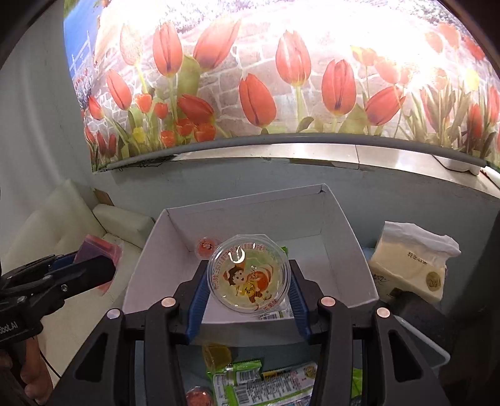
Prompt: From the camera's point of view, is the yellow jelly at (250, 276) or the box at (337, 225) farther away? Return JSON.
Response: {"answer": "box"}

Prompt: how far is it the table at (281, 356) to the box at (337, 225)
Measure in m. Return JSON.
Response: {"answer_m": 0.206}

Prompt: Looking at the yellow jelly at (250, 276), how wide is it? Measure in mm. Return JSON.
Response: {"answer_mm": 47}

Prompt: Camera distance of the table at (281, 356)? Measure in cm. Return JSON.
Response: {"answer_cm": 21.2}

